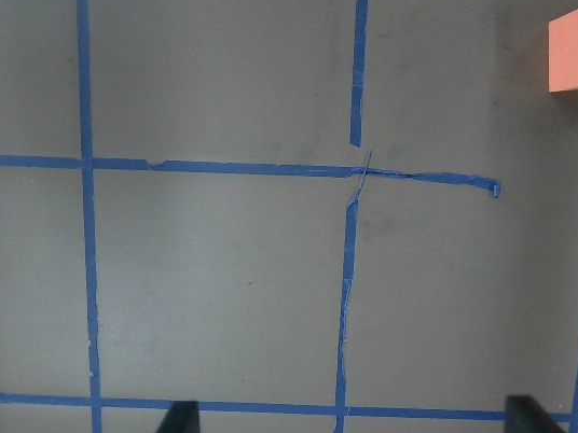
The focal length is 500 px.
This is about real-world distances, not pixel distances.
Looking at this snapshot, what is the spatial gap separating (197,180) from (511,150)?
28.8cm

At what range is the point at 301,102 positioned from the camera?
45.2 cm

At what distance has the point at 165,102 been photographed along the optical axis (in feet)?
1.499

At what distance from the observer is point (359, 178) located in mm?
460

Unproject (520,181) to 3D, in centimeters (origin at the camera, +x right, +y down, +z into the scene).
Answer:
(21.3, -3.2, 45.4)

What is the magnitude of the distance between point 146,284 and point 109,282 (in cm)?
3.5

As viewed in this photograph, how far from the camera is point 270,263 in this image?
1.562ft

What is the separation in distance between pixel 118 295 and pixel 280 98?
24.3 cm

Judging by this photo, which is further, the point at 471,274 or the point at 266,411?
the point at 266,411

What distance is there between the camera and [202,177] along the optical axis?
0.466 metres

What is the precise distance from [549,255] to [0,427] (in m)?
0.571

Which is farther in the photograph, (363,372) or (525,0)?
(363,372)

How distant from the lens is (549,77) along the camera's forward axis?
43.7 cm

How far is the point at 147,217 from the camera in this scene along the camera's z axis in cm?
47.4

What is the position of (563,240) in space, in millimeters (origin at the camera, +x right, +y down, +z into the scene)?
(259, 23, 460)

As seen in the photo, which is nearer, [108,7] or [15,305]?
[108,7]

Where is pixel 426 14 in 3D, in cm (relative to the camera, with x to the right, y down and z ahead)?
(11.9, -17.6, 43.5)

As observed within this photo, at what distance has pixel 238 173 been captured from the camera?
1.522 ft

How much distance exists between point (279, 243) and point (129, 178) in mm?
151

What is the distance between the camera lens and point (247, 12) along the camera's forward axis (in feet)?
1.449

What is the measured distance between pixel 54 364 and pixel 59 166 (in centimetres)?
19.7
